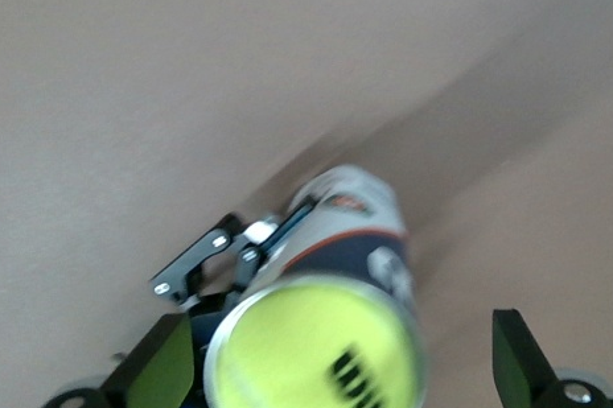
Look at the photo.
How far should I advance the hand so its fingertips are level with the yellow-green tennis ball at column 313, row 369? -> In the gripper's forward direction, the gap from the tips to the yellow-green tennis ball at column 313, row 369 measures 1.0 centimeters.
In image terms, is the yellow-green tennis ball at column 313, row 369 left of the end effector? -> yes
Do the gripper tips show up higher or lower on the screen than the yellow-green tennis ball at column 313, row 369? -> In the 2D image, the gripper tips appear higher than the yellow-green tennis ball at column 313, row 369.
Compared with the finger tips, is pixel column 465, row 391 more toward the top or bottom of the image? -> Pixel column 465, row 391 is nearer the bottom of the image than the finger tips.
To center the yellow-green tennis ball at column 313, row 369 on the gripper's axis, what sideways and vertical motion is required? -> The alignment correction needed for the yellow-green tennis ball at column 313, row 369 in the end effector's frame is 1.1 centimeters to the left and 2.3 centimeters down.
